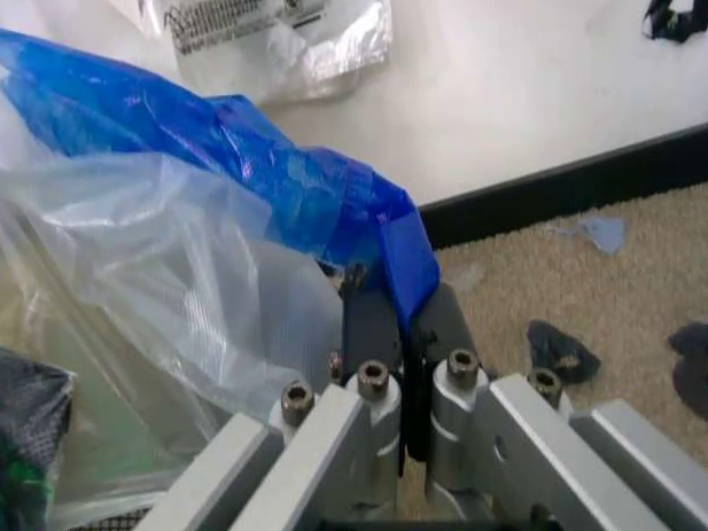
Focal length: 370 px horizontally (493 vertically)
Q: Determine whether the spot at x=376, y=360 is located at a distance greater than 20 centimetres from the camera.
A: No.
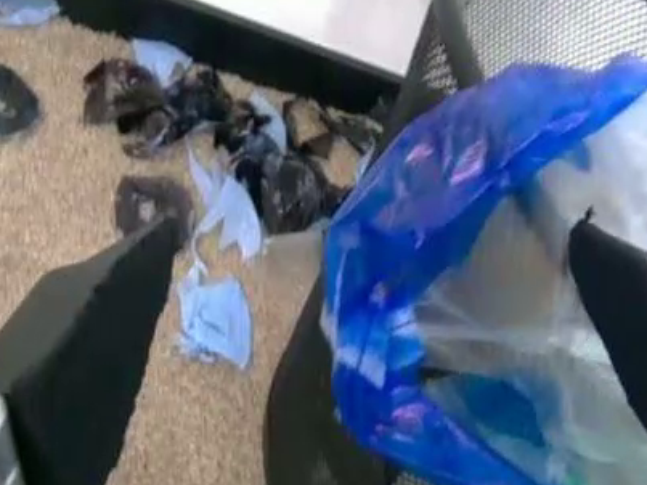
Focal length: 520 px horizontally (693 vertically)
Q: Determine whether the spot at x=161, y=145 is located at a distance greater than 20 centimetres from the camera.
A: Yes.
